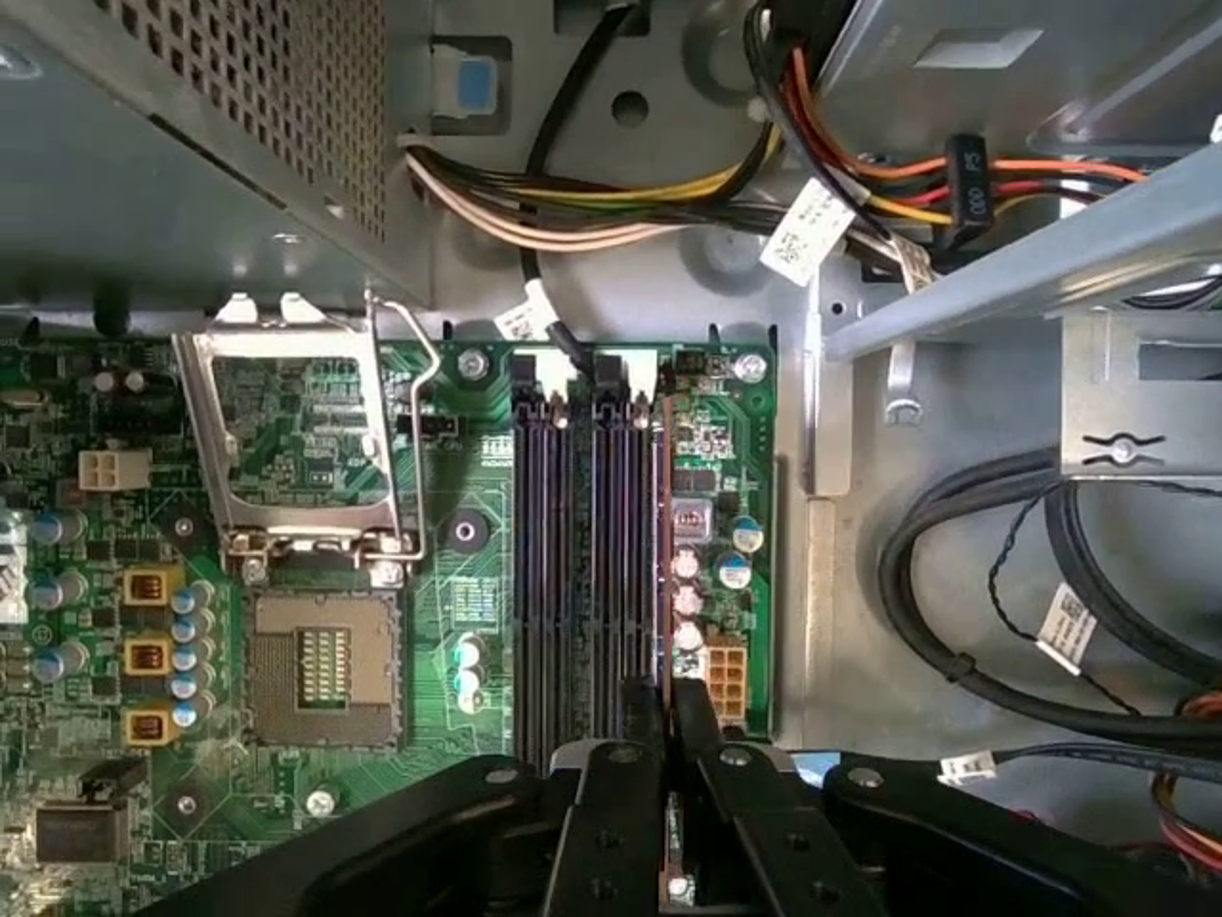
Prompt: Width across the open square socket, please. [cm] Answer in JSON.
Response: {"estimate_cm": 4.1}

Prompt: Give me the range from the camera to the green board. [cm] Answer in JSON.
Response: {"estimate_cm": 20.0}

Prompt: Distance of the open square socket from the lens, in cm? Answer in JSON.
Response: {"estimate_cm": 19.9}

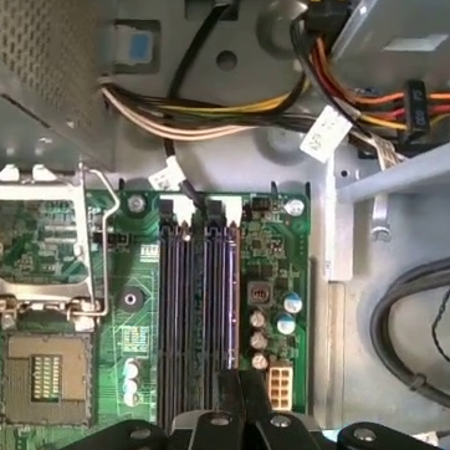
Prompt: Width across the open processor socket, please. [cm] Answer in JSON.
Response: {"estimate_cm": 4.1}

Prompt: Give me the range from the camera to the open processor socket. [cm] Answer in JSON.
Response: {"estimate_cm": 22.3}

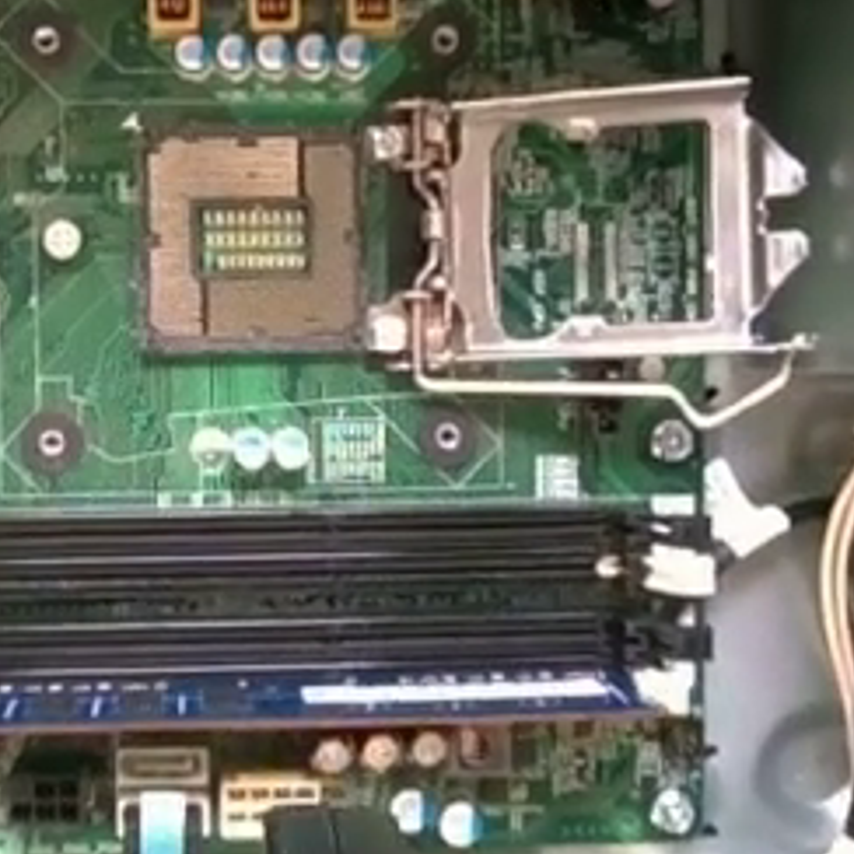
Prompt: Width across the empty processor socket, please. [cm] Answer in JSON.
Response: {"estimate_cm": 3.9}

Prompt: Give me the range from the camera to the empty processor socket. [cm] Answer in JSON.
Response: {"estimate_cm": 26.1}

